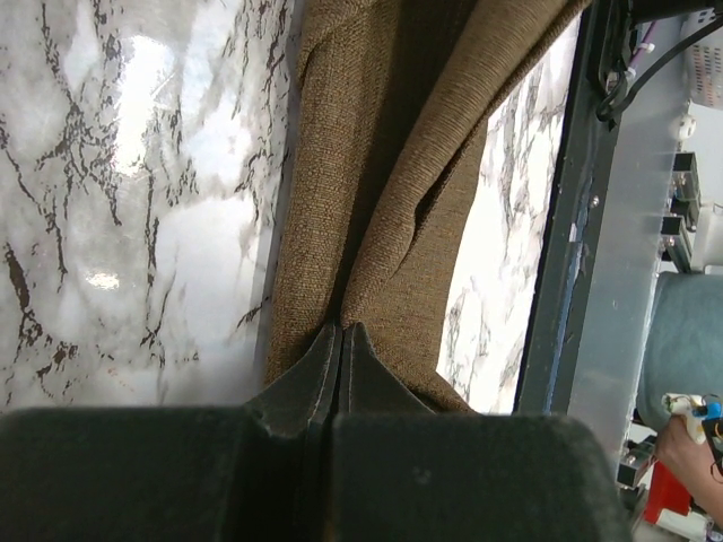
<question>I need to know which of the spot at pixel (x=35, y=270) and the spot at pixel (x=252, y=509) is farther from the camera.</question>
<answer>The spot at pixel (x=35, y=270)</answer>
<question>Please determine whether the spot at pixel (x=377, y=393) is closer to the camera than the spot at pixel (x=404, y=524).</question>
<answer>Nope</answer>
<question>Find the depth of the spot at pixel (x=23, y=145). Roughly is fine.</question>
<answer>0.09 m</answer>
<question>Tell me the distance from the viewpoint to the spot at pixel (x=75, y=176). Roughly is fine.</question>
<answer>0.10 m</answer>
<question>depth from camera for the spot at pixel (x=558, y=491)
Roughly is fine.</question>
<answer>0.03 m</answer>
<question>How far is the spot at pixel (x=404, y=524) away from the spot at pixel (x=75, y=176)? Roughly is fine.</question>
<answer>0.10 m</answer>
